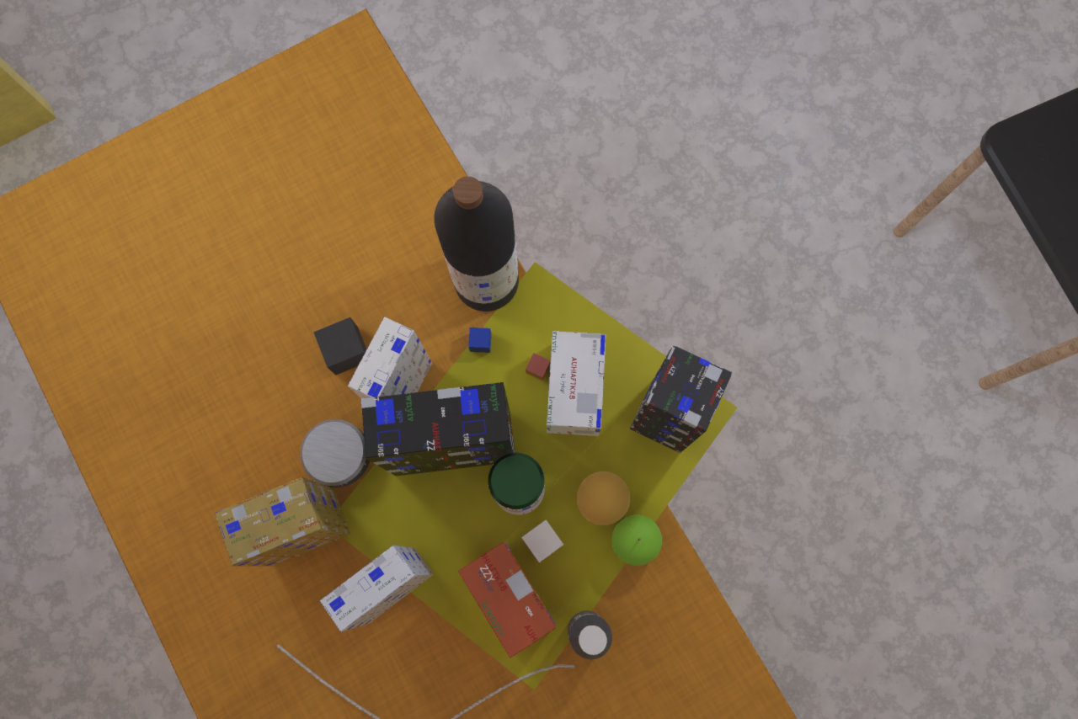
Ignore everything else; how wide is the box at 507,599?
A: 6.5 cm
B: 4.2 cm
A: 6.5 cm
I'm curious how wide the bottle at 589,635 is.
A: 14.0 cm
B: 24.5 cm
C: 8.0 cm
D: 4.6 cm
D: 4.6 cm
How long is the box at 507,599 in actual size?
A: 11.6 cm
B: 6.3 cm
A: 11.6 cm
